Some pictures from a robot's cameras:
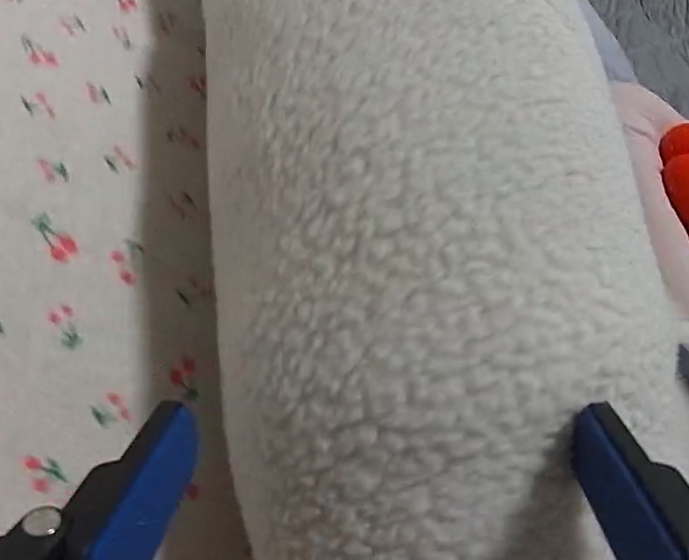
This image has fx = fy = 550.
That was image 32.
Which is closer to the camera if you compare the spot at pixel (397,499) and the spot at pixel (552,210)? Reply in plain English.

The spot at pixel (397,499) is nearer the lens.

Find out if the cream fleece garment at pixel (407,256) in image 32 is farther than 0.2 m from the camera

No

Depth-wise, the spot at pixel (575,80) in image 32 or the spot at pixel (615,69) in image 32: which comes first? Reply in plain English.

I'd say the spot at pixel (575,80) in image 32.

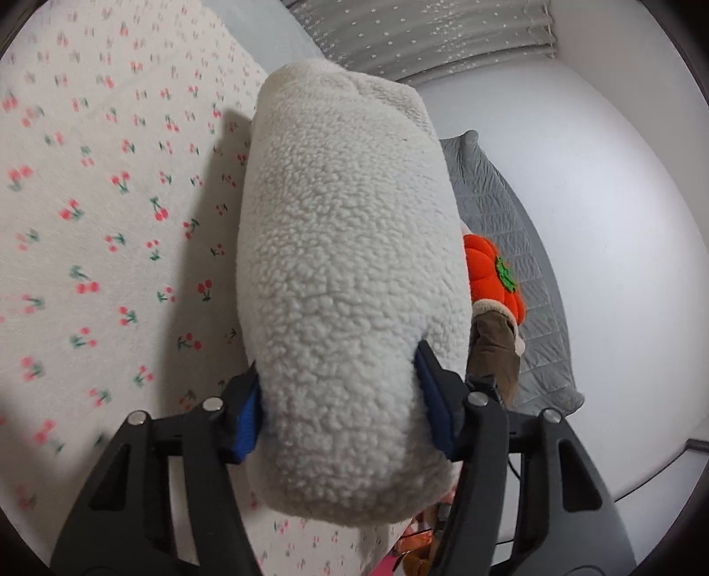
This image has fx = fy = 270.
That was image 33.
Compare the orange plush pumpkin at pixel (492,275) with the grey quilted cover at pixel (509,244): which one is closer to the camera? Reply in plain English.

The nearer one is the orange plush pumpkin.

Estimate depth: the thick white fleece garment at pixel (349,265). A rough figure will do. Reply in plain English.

It's 0.10 m away.

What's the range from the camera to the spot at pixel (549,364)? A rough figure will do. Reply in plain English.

I'd estimate 0.92 m.

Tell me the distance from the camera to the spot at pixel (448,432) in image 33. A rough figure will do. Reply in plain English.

The spot at pixel (448,432) in image 33 sits about 0.07 m away.

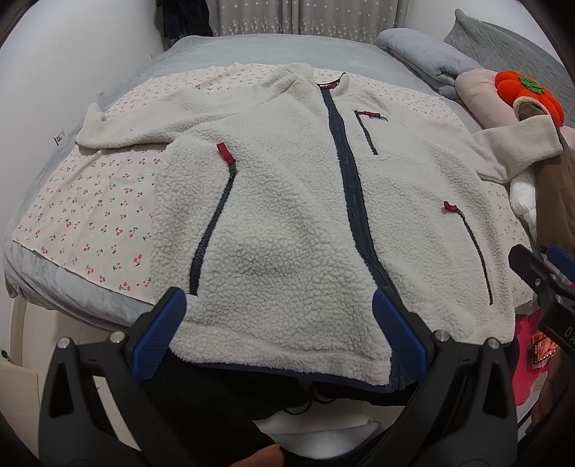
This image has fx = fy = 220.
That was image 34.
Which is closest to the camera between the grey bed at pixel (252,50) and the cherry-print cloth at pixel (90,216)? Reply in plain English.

I'd say the cherry-print cloth.

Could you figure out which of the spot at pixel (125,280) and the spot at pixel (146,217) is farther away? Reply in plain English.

The spot at pixel (146,217) is more distant.

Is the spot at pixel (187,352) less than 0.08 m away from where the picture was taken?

No

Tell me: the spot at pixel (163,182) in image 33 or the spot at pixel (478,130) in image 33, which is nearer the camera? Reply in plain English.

The spot at pixel (163,182) in image 33 is closer.

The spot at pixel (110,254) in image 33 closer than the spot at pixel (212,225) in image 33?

Yes

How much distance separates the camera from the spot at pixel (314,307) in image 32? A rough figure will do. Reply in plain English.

0.12 m, roughly.

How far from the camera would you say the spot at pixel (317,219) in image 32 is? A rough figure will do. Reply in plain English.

Close to 0.13 m.

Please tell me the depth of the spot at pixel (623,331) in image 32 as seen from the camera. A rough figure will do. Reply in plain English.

Somewhere near 0.11 m.

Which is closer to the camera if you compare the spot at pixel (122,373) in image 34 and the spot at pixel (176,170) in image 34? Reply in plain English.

The spot at pixel (122,373) in image 34 is closer to the camera.

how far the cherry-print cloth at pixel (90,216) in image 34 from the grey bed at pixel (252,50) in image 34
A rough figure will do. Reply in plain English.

About 0.92 m.

